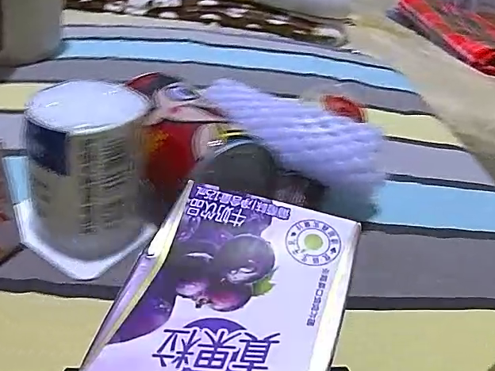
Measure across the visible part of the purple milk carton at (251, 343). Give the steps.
Physical span ≈ 4.9 cm
Edges: (114, 301), (327, 367)
Span in pixels = √((327 - 114)² + (367 - 301)²) = 223 px
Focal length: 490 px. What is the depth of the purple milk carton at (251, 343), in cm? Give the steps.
Distance from the camera = focal length × physical span / span in pixels = 490 × 4.9 / 223 = 10.8 cm
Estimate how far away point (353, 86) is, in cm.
39.3
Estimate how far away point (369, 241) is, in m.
0.23
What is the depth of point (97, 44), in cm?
40.0
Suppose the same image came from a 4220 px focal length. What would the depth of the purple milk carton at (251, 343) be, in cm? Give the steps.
Distance from the camera = focal length × physical span / span in pixels = 4220 × 4.9 / 223 = 92.7 cm
